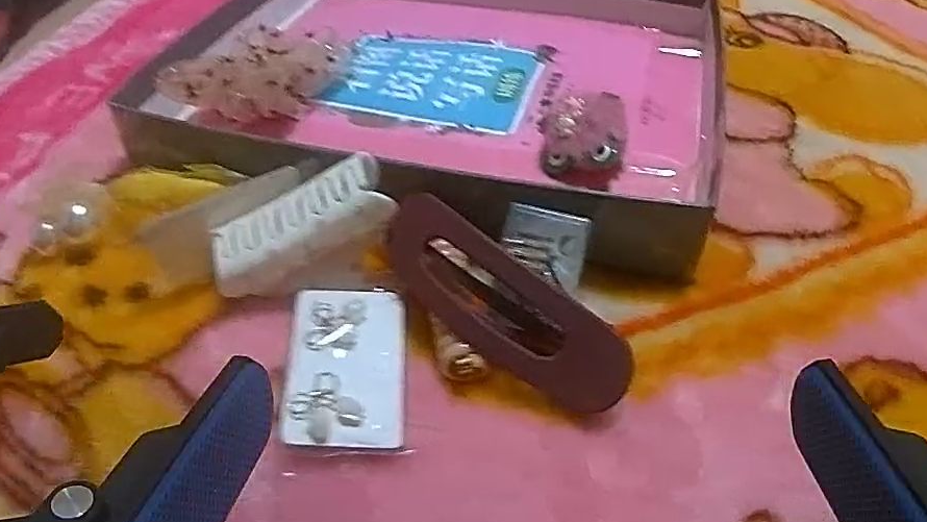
A grasp on the brown hair clip at pixel (506, 311) requires a jaw opening of about three centimetres.
